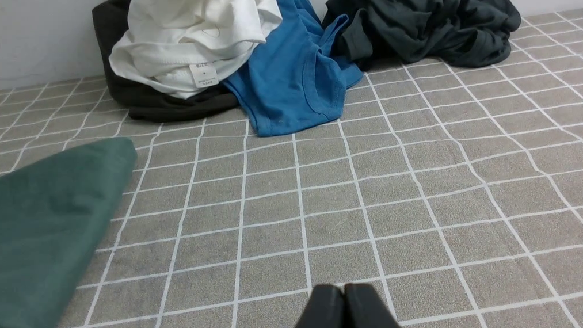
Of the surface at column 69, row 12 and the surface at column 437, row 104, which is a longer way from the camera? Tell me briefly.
The surface at column 69, row 12, by depth.
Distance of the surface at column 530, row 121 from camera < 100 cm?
yes
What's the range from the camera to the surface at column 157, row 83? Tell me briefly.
Maybe 61.3 cm.
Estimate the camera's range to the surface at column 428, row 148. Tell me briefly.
Maybe 48.0 cm.
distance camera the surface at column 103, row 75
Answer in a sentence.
It's 80.0 cm away.
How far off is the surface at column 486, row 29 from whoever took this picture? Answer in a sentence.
I'd say 61.7 cm.
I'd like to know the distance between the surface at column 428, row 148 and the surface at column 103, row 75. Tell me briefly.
approx 52.8 cm
